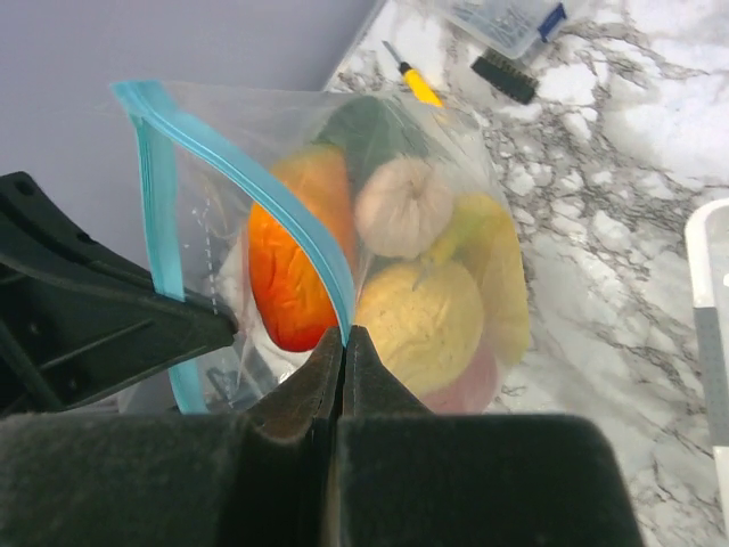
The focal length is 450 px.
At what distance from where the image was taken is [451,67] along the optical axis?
0.484 metres

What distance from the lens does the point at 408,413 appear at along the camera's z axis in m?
0.077

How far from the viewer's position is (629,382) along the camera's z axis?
1.157ft

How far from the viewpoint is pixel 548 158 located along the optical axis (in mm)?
412

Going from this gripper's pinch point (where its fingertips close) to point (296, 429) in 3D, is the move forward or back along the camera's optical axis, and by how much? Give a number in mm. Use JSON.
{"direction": "back", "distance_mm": 80}

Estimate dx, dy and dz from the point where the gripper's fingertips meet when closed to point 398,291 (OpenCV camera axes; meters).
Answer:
(0.018, -0.013, 0.033)

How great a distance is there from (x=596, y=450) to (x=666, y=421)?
1.253 feet

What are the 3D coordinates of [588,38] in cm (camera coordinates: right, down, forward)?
(20.3, -21.8, 40.6)

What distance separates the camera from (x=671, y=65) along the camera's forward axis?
365 mm

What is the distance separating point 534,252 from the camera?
408 mm

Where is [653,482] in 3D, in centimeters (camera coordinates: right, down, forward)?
(21.7, 15.7, 33.6)

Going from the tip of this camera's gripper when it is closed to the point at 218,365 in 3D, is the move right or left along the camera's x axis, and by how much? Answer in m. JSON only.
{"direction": "left", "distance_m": 0.066}

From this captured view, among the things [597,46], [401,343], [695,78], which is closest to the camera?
[401,343]

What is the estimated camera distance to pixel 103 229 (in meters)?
0.572

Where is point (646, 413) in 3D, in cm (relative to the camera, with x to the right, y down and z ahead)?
(21.7, 10.7, 34.4)

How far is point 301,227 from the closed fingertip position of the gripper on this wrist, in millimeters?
41

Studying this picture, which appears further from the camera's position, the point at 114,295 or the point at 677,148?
the point at 677,148

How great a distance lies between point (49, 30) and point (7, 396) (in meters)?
0.397

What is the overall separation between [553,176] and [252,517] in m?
0.425

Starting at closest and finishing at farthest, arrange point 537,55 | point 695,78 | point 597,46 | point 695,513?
point 695,513 < point 695,78 < point 597,46 < point 537,55

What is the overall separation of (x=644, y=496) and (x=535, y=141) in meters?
0.311

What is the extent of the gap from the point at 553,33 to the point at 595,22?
4.2cm

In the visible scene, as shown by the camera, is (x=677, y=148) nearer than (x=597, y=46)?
Yes

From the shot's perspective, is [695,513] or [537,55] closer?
[695,513]

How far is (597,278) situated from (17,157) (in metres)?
0.585

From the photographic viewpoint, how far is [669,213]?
0.353 metres

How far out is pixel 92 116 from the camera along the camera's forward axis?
484 millimetres
